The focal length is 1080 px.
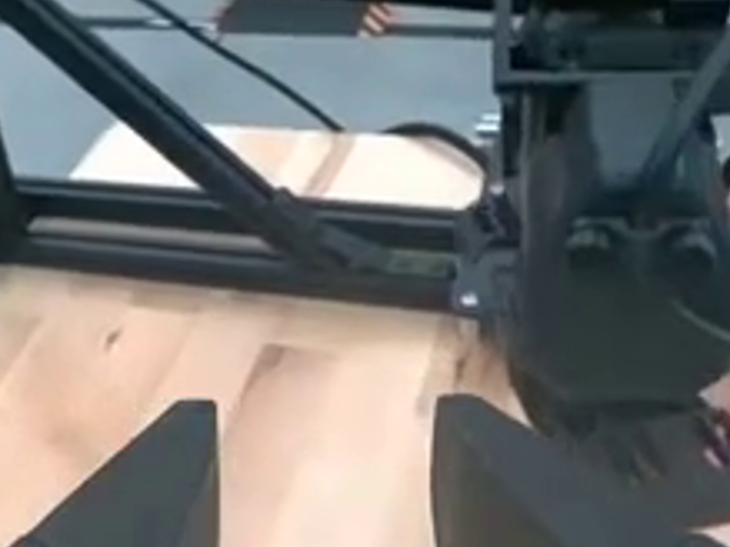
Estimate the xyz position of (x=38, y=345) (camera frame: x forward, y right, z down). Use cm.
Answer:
(62.1, -19.4, 4.2)

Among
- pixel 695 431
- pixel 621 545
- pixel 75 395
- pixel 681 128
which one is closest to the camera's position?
pixel 621 545

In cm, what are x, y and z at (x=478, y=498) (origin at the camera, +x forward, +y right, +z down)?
(9.2, 0.9, 1.9)

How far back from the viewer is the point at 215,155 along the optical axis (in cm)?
60.7

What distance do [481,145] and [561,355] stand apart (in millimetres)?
453

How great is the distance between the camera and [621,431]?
36.8 centimetres

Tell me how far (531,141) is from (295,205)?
0.298m

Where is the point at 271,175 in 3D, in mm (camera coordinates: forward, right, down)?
(743, -66, -68)

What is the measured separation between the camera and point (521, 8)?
1.095ft

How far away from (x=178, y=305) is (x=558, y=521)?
58.0cm

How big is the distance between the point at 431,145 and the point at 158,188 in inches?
7.69

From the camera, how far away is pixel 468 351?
1.968ft

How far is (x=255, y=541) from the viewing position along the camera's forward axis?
50.3cm

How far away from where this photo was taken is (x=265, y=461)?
0.543 metres

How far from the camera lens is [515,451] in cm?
9.4

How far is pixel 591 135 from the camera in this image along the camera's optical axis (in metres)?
0.306

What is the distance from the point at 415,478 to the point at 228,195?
0.638ft

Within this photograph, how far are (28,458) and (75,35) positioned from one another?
229mm

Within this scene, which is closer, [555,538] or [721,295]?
[555,538]

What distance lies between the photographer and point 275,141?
2.557 ft

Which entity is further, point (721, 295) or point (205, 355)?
point (205, 355)

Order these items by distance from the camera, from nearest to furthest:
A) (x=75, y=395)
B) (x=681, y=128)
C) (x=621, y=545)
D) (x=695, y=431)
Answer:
(x=621, y=545) → (x=681, y=128) → (x=695, y=431) → (x=75, y=395)

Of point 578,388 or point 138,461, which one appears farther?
point 578,388
